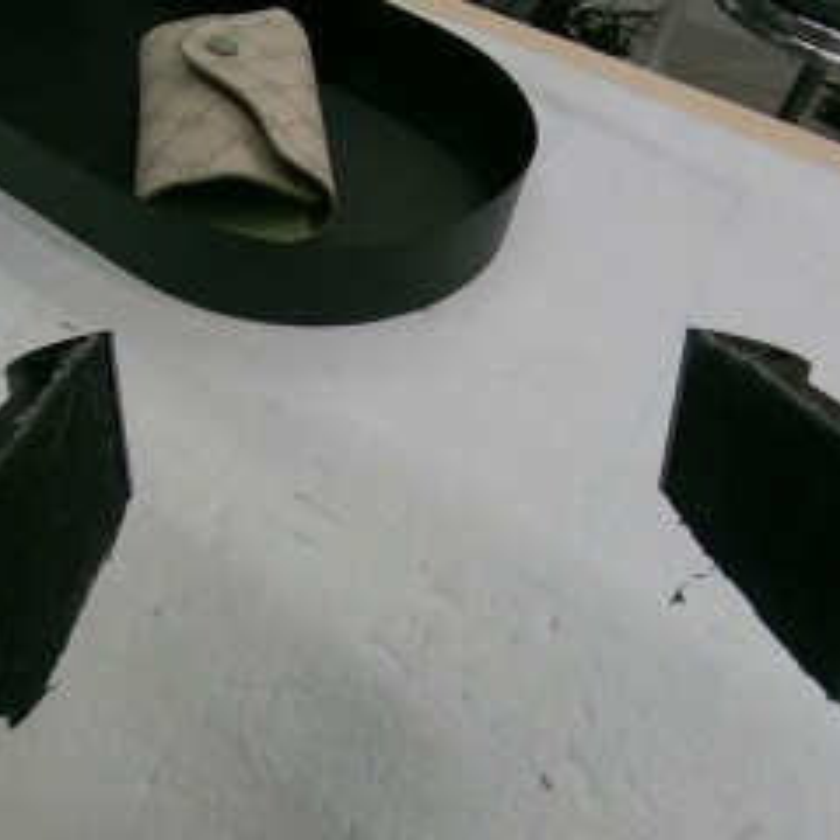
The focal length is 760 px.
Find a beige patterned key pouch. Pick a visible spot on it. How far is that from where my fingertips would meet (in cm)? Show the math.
Where the fingertips would meet: at (395, 463), depth ≈ 11.2 cm
Beige patterned key pouch: at (236, 159), depth ≈ 22.2 cm
Forward = object depth - fingertip depth = 22.2 - 11.2 = 11.0 cm
Right of the fingertips ≈ -3.8 cm
Down from the fingertips ≈ -8.2 cm
Straight-line distance = √(forward² + right² + down²) = √(11.0² + (-3.8)² + (-8.2)²) = 14.2 cm
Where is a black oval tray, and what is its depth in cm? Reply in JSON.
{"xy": [5, 78], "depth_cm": 28.7}
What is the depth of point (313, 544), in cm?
17.6
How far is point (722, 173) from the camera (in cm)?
30.3
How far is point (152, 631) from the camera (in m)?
0.16
